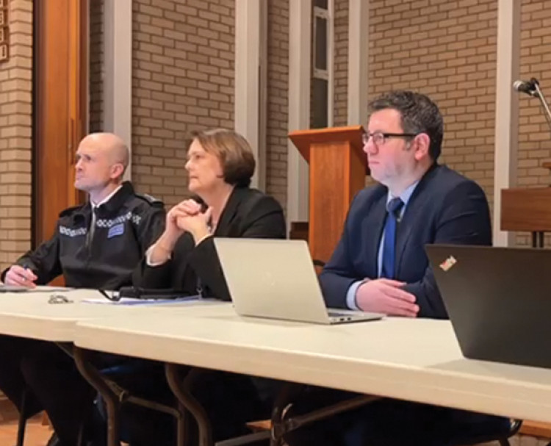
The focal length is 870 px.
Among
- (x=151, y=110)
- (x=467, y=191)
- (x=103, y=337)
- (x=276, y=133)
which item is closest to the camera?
(x=103, y=337)

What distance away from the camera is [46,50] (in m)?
5.09

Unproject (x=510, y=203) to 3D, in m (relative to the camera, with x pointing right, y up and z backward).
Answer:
(1.55, 0.13, -5.77)

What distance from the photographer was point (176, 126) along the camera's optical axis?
636 cm

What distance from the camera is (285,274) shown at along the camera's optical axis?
178 cm

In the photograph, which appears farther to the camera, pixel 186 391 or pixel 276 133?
pixel 276 133

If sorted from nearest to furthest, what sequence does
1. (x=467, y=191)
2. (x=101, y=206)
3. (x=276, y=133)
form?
(x=467, y=191) < (x=101, y=206) < (x=276, y=133)

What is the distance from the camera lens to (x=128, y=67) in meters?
5.92

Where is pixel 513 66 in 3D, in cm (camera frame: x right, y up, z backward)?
(195, 129, -718)

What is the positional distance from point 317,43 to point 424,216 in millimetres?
6390

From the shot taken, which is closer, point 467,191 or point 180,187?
point 467,191

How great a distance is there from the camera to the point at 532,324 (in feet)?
3.97

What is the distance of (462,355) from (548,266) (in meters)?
0.24

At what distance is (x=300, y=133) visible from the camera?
4.55m

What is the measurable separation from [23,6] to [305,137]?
6.08 feet

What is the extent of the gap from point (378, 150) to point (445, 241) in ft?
1.10

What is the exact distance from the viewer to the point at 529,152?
754 centimetres

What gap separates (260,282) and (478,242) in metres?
0.70

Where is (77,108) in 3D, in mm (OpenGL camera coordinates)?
(-1182, 684, -5211)

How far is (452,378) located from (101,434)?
1810 millimetres

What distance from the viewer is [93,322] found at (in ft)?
5.90

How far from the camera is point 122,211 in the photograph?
328 centimetres

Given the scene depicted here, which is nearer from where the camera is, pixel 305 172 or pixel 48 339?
pixel 48 339
